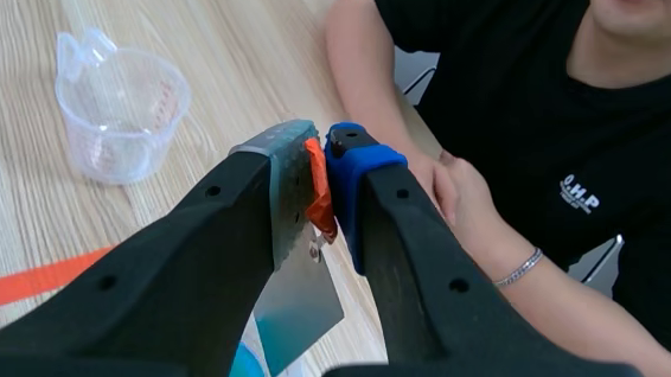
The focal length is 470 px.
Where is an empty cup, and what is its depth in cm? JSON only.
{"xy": [116, 109], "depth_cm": 42.8}
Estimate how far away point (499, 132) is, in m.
0.601
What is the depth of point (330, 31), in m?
0.632
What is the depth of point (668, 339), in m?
0.465
